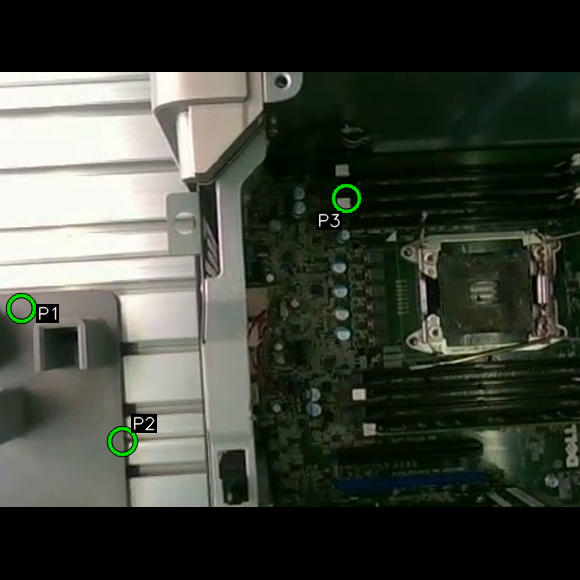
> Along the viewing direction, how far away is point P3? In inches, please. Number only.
13.9
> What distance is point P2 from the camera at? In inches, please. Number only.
14.4
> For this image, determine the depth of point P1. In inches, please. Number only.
14.5
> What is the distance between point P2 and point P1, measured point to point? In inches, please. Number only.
4.3
